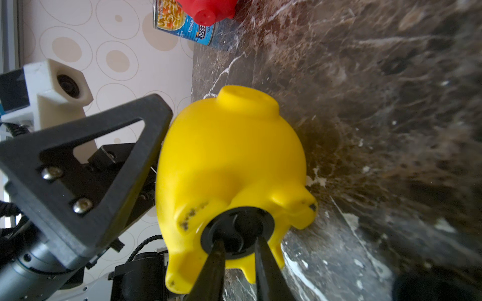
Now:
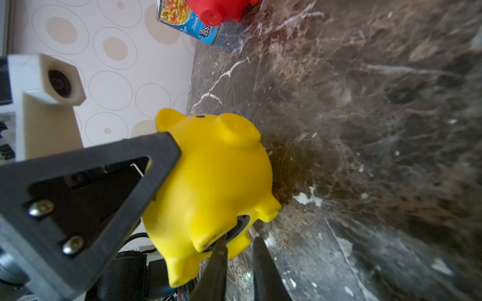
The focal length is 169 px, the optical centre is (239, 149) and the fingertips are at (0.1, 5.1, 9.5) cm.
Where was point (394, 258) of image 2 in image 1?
[399, 225]
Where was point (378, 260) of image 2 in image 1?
[384, 229]
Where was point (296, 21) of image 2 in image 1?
[287, 9]
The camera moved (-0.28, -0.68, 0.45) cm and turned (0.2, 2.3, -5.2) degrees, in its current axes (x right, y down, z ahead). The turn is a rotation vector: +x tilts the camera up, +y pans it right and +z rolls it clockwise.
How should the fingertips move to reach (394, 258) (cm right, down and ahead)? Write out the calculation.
In image 1: (399, 225)
Lens distortion: small, but non-square pixels can throw off triangulation
Depth ≈ 7.7 cm
Right of the camera ≈ 7.1 cm
Down from the camera ≈ 4.7 cm
From the fingertips = (right, down, depth) - fingertips = (7.1, 4.7, 7.7) - (0.1, 5.1, 9.5) = (7.0, -0.4, -1.8) cm
Would the fingertips close on that exact spot? no
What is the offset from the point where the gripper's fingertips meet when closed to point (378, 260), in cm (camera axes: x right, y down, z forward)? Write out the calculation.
In image 1: (384, 229)
Lens distortion: small, but non-square pixels can throw off triangulation
Depth ≈ 8.2 cm
Right of the camera ≈ 6.8 cm
Down from the camera ≈ 5.1 cm
From the fingertips = (right, down, depth) - fingertips = (6.8, 5.1, 8.2) - (0.1, 5.1, 9.5) = (6.7, 0.0, -1.3) cm
Would the fingertips close on that exact spot? no
